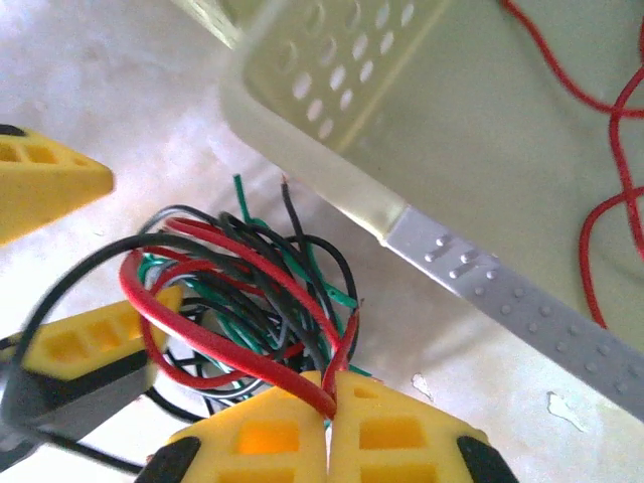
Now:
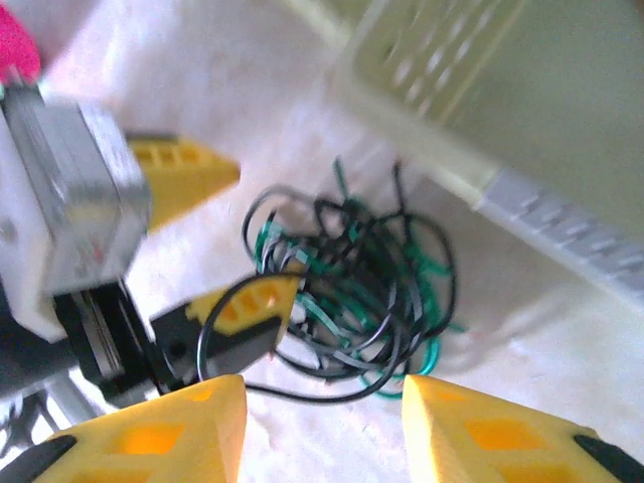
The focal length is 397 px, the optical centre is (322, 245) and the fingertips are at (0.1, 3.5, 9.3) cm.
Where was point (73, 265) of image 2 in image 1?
out of view
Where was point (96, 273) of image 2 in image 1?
out of view
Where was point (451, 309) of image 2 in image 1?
[355, 340]
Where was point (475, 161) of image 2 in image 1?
[379, 193]
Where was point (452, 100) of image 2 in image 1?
[354, 122]
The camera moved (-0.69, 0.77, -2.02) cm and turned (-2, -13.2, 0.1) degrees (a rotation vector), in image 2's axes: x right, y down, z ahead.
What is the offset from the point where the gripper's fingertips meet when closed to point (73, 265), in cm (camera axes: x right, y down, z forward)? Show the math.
Same point in image 1: out of view, so can't triangulate
Depth ≈ 11.1 cm
Right of the camera = (x − centre x) × depth ÷ focal length = (73 − 322) × 11.1 ÷ 397 = -7.0 cm
Down from the camera = (y − centre y) × depth ÷ focal length = (265 − 245) × 11.1 ÷ 397 = 0.6 cm
From the fingertips = (right, down, depth) − fingertips = (-7.0, 0.6, 11.1) − (0.1, 3.5, 9.3) = (-7.1, -2.9, 1.8) cm
Between the fingers? no
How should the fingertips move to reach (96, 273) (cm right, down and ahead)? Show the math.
Same point in image 1: out of view, so can't triangulate
Depth ≈ 11.8 cm
Right of the camera = (x − centre x) × depth ÷ focal length = (96 − 322) × 11.8 ÷ 397 = -6.7 cm
Down from the camera = (y − centre y) × depth ÷ focal length = (273 − 245) × 11.8 ÷ 397 = 0.8 cm
From the fingertips = (right, down, depth) − fingertips = (-6.7, 0.8, 11.8) − (0.1, 3.5, 9.3) = (-6.8, -2.7, 2.5) cm
Between the fingers? no
